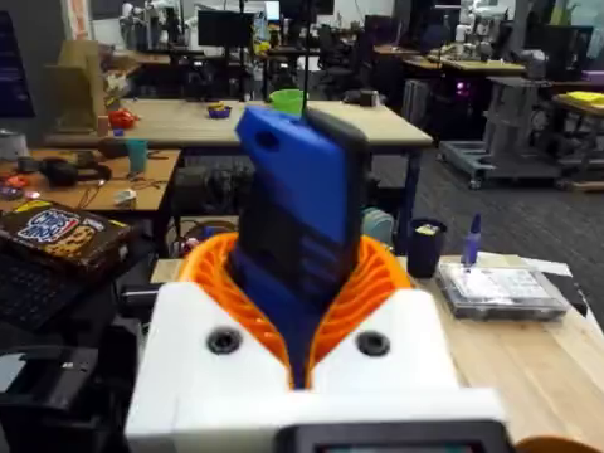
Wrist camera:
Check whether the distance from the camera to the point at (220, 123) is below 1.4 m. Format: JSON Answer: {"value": false}
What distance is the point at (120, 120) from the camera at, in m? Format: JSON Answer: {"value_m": 2.21}
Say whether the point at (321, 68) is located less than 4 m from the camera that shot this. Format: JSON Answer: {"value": false}
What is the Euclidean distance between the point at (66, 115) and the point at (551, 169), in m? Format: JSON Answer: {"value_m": 3.61}
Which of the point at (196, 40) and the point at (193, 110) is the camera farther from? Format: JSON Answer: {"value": "point at (196, 40)"}
